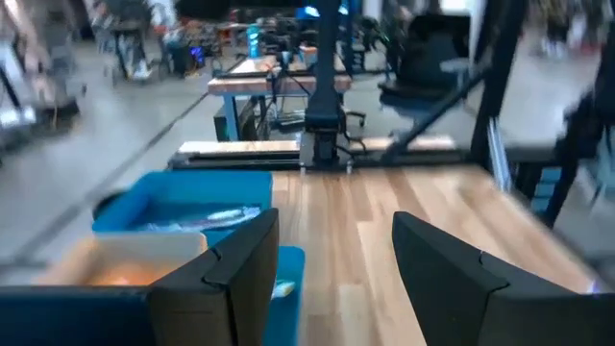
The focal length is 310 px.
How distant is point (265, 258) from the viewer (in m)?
0.082

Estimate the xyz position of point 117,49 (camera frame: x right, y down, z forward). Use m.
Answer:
(-3.363, -2.214, 5.405)

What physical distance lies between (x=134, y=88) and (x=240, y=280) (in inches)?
243.51

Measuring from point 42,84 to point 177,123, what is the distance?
2320 millimetres

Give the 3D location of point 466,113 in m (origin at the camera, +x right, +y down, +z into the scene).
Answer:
(1.700, -0.667, 3.344)

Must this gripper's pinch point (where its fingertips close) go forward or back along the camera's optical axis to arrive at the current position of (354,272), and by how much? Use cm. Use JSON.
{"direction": "forward", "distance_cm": 34.6}

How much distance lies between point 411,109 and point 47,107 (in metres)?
4.350

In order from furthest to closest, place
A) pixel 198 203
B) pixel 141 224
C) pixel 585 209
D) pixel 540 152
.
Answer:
pixel 585 209
pixel 540 152
pixel 198 203
pixel 141 224

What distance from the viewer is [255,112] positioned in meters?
2.627

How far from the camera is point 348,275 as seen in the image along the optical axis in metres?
0.450

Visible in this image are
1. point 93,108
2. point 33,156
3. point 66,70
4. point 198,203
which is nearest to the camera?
point 198,203

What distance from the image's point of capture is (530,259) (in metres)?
0.462

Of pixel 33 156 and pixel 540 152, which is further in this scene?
pixel 33 156

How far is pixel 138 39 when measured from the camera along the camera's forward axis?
541.0 cm

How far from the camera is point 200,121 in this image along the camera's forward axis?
383.5 cm

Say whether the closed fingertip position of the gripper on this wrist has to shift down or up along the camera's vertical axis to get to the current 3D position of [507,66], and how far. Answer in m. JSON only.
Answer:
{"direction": "up", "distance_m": 0.235}

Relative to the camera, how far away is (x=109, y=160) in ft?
9.637

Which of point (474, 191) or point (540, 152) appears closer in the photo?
point (474, 191)

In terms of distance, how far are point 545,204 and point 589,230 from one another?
5.071ft

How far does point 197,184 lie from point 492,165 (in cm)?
63.1

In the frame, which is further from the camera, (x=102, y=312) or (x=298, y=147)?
(x=298, y=147)

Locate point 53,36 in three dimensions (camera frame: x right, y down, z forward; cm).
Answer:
(-395.4, -215.6, 475.2)

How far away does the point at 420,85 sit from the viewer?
2065mm

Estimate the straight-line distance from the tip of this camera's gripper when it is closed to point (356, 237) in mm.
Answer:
428

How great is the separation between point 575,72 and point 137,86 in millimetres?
6852

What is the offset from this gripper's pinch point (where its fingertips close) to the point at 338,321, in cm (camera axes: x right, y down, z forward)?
(2.6, 16.2, 27.4)

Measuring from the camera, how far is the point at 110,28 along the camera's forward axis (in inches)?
206.24
